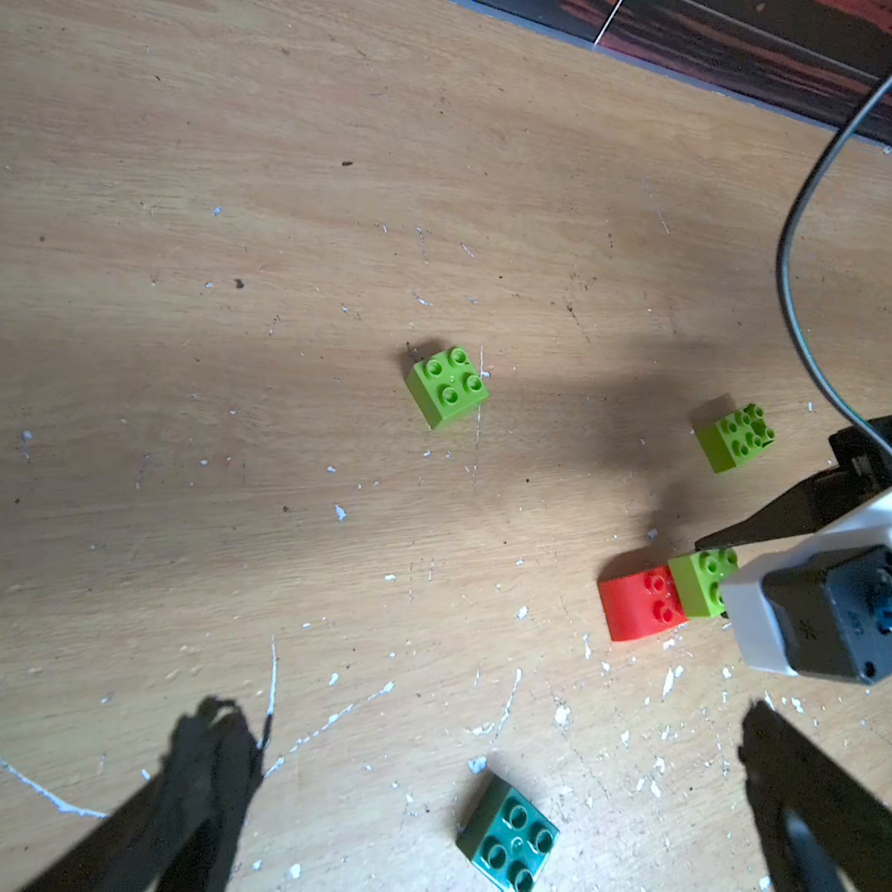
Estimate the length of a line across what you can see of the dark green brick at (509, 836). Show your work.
Physical size ≈ 3.8 cm
Endpoints: (470, 816), (548, 857)
Apparent size = √((548 - 470)² + (857 - 816)²) = 88 px
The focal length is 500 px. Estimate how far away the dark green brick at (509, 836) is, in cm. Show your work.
Depth = focal length × physical size / apparent size = 500 × 3.8 / 88 = 21.6 cm
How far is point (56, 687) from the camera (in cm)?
19.1
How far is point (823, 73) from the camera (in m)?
0.528
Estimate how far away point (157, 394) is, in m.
0.231
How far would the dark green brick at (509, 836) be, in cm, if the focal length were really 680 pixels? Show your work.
Depth = focal length × physical size / apparent size = 680 × 3.8 / 88 = 29.4 cm
